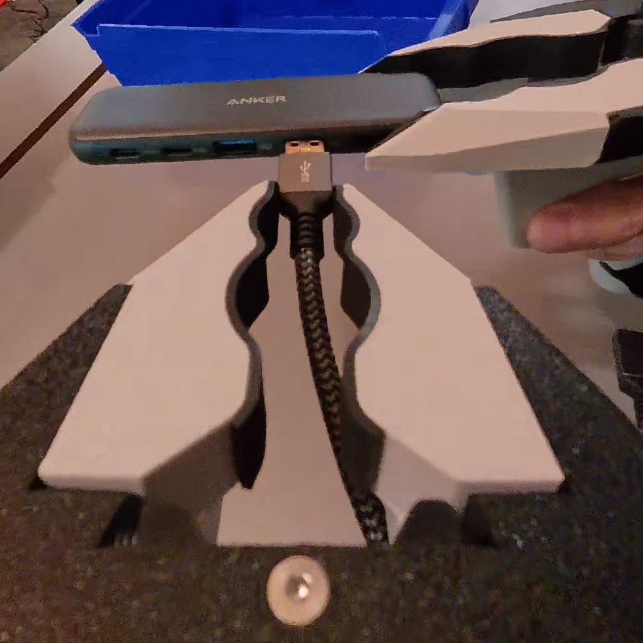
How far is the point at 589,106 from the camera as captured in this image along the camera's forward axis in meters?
0.132

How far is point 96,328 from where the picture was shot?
0.282 ft

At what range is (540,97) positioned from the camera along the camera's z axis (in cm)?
13.7

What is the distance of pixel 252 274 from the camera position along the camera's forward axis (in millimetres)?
101

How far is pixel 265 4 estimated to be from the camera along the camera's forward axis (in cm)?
51.0

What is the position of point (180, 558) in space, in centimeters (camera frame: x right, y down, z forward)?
(-1.5, 2.3, 5.7)

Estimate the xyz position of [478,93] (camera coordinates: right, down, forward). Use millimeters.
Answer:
(59, -88, 182)

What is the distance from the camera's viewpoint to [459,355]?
0.277ft

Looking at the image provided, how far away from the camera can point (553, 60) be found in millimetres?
173

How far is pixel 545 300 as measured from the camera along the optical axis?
289 millimetres

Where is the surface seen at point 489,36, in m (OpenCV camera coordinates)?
(0.061, -0.105, 0.171)

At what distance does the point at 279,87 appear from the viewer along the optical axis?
0.157 m
